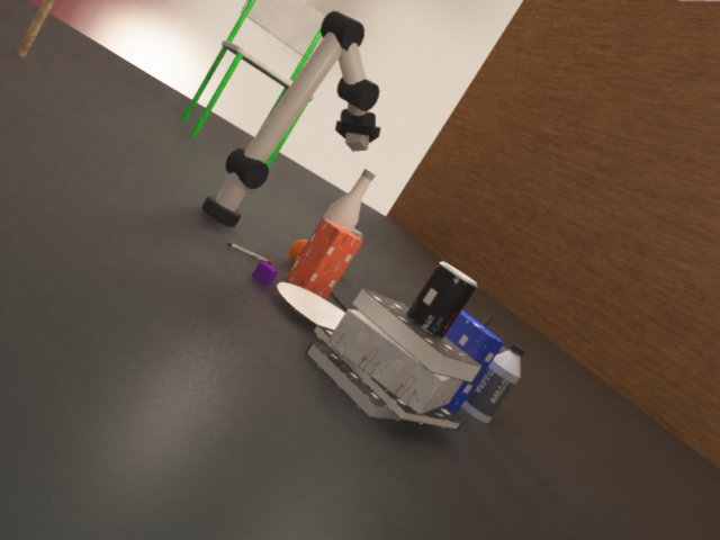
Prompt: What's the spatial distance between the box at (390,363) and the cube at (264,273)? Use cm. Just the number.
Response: 41

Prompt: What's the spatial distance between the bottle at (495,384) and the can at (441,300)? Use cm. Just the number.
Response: 36

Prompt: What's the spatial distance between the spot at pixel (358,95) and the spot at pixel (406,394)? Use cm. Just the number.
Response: 90

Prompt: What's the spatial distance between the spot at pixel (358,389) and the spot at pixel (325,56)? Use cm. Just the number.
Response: 94

